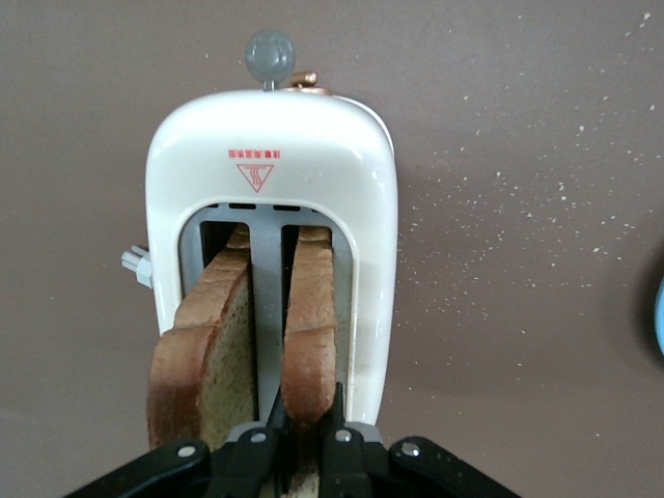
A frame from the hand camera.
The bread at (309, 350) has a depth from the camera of 14.1cm.
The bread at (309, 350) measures 1.8cm across.
